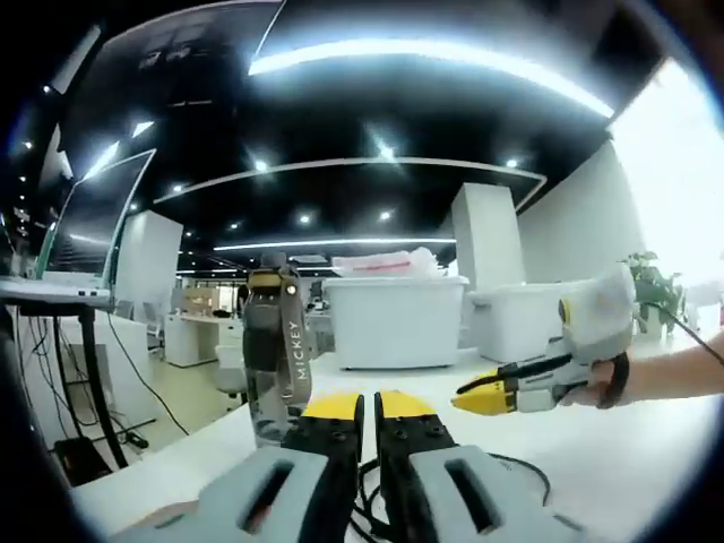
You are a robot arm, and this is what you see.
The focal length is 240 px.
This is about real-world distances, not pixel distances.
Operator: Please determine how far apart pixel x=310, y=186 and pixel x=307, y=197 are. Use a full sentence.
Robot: The straight-line distance between pixel x=310, y=186 and pixel x=307, y=197 is 0.34 m.
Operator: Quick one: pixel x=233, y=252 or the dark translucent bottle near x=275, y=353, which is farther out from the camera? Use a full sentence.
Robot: Comparing pixel x=233, y=252 and the dark translucent bottle near x=275, y=353, the more distant object is pixel x=233, y=252.
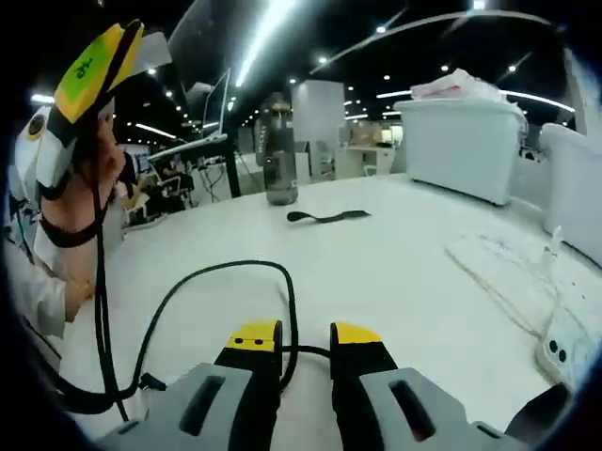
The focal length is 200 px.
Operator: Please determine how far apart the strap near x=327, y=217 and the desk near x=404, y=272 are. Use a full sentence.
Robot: The straight-line distance between the strap near x=327, y=217 and the desk near x=404, y=272 is 0.17 m.
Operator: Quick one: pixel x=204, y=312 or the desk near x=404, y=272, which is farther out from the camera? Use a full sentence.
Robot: Comparing pixel x=204, y=312 and the desk near x=404, y=272, the more distant object is the desk near x=404, y=272.
